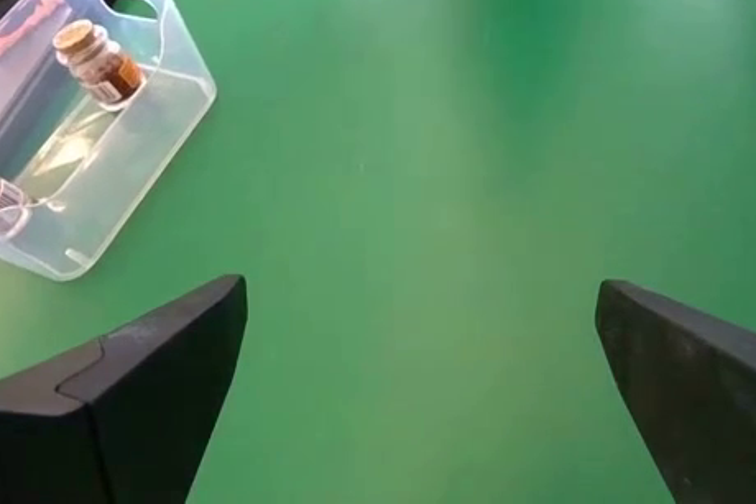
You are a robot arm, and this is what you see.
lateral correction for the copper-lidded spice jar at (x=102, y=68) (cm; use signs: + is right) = -20.5
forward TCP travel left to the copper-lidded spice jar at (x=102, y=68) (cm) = 29.5
